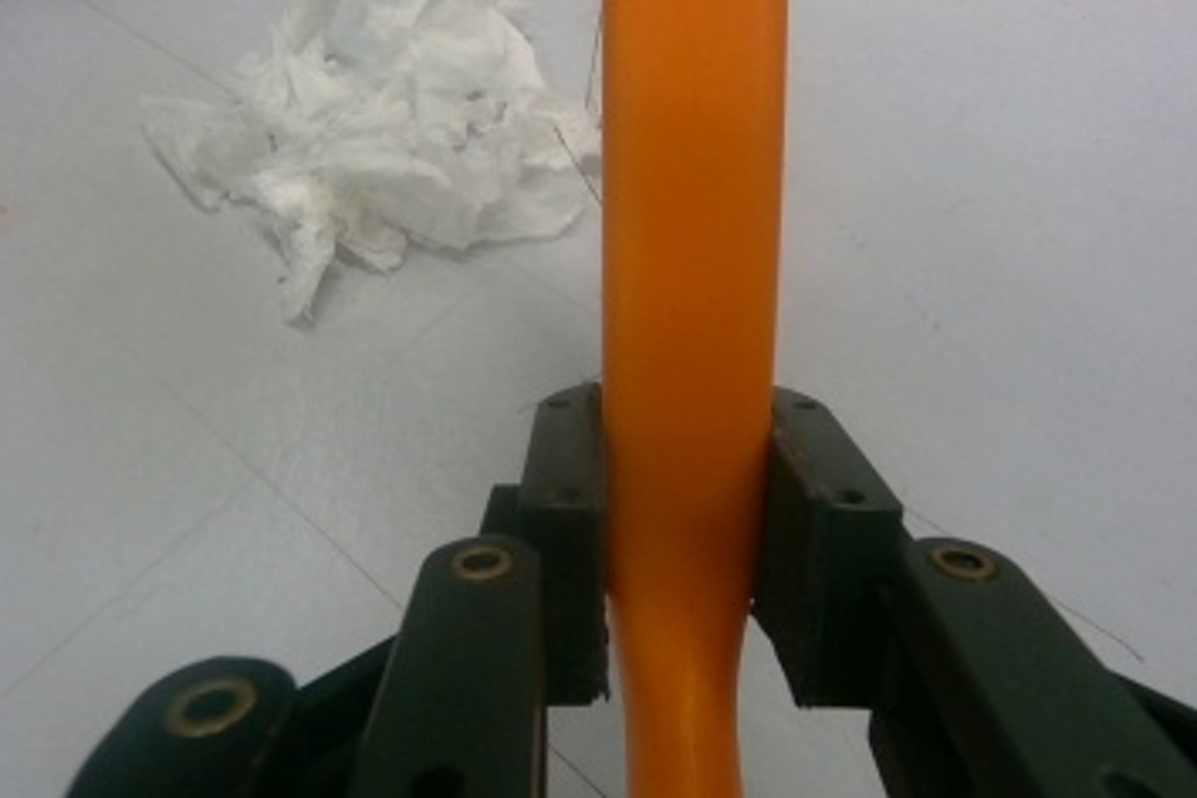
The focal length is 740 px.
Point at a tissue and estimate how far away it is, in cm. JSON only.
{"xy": [377, 136], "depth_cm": 25.1}
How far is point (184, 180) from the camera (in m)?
0.247
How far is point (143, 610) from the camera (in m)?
0.168
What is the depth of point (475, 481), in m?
0.183
